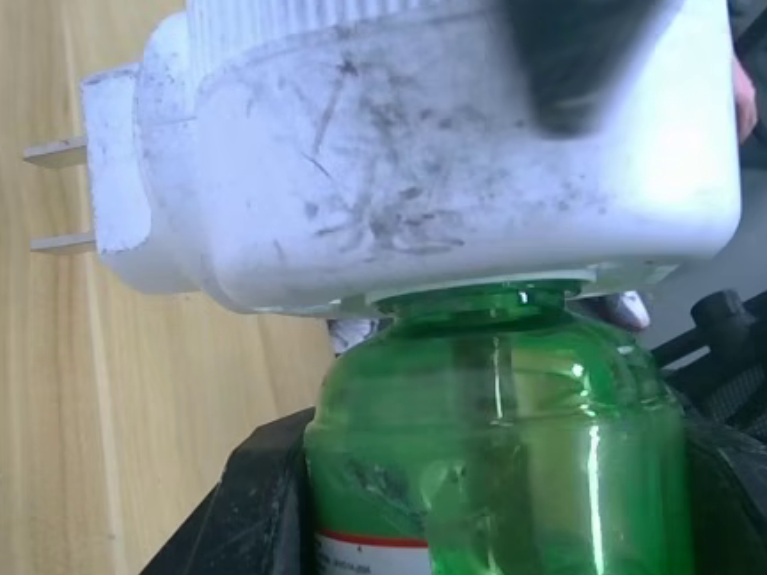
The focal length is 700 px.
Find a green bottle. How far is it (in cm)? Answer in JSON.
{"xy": [496, 441], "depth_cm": 6.6}
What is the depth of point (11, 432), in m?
0.236
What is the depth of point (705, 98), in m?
0.063
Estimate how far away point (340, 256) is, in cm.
6.1
